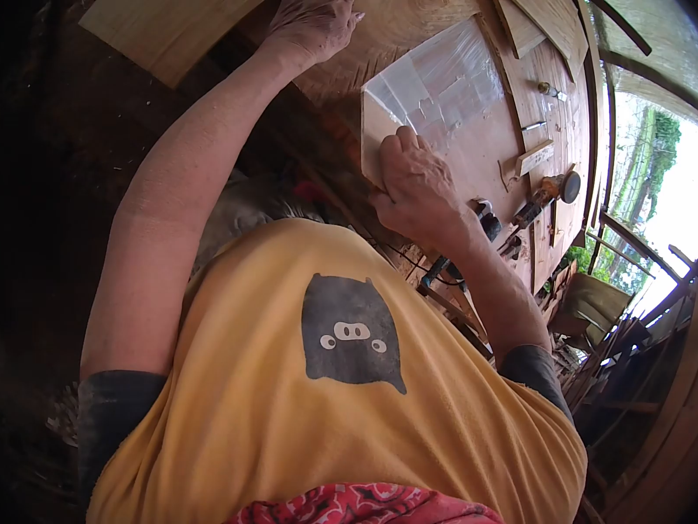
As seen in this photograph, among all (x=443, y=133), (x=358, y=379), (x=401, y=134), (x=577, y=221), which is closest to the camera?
(x=358, y=379)

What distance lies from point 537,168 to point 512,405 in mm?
790

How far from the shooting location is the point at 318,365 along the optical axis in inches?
6.43

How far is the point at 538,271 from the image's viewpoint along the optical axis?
114.6 cm

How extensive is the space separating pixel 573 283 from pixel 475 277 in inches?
117.16

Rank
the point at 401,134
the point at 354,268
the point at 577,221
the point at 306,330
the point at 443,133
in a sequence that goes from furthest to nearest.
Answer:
the point at 577,221
the point at 443,133
the point at 401,134
the point at 354,268
the point at 306,330

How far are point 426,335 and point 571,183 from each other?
832 mm

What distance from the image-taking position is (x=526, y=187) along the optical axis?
70.0cm

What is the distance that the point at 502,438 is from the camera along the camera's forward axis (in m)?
0.13

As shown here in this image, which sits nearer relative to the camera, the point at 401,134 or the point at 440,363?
the point at 440,363

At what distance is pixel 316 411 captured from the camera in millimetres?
133

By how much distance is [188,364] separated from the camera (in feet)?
0.45

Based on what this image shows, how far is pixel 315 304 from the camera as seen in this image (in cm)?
20.8

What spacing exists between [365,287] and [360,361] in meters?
0.08

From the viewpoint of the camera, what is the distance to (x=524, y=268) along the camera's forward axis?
1004mm

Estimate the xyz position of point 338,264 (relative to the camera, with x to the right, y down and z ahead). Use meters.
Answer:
(-0.010, 0.002, 0.262)

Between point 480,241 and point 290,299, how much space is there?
21.4 cm

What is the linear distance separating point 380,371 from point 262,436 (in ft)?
0.28

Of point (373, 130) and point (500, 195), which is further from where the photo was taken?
point (500, 195)

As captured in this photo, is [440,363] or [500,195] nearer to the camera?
[440,363]

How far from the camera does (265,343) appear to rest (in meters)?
0.16

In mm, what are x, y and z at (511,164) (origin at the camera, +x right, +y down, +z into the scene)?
(443, -268, 599)

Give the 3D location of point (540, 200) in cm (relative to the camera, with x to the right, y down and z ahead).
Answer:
(60.2, -19.4, 66.9)
